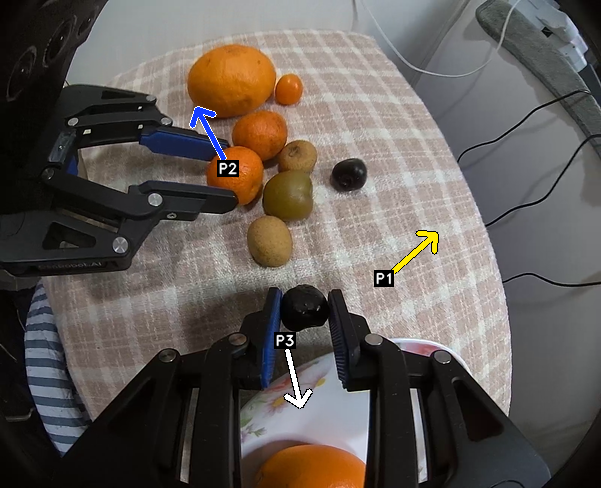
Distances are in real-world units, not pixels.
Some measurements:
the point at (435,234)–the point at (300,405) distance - 16.2 cm.
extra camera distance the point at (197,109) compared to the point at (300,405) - 5.8 cm.
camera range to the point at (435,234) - 16.9 cm.
